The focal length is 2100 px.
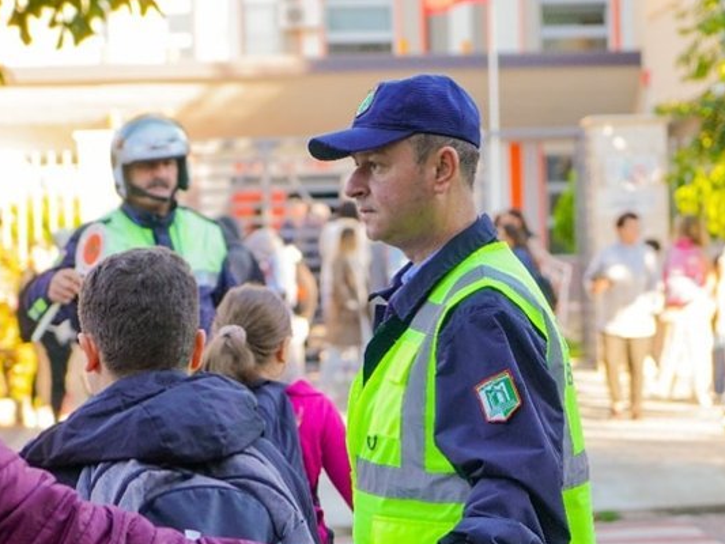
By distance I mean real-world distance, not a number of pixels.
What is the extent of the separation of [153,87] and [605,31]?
10581 mm

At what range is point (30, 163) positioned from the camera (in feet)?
68.1

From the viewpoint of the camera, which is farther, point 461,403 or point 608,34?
point 608,34

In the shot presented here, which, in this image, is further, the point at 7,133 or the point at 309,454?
the point at 7,133

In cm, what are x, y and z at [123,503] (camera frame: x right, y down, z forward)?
(-38, 37, 335)

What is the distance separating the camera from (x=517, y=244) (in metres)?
16.4

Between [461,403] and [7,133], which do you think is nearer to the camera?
[461,403]

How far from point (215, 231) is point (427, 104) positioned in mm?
3849

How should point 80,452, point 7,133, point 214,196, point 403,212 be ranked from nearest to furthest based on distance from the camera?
point 80,452
point 403,212
point 214,196
point 7,133

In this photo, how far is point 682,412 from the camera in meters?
18.9

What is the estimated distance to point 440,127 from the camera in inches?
157

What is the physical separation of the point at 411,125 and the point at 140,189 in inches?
144

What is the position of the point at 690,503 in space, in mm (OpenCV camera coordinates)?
(2064, 1461, 13209)

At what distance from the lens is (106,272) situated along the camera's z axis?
140 inches

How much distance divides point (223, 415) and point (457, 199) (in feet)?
2.73

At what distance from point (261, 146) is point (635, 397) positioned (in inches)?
266

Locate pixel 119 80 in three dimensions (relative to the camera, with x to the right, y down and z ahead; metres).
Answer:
(-4.29, -3.37, 36.97)

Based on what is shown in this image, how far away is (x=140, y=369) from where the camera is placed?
3.51 m

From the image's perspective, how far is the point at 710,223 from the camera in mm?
20874

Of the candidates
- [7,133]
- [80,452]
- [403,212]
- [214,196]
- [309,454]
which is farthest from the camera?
[7,133]

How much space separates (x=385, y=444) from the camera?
3.92 meters

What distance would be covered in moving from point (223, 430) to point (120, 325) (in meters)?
0.28

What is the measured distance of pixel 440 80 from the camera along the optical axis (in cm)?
402
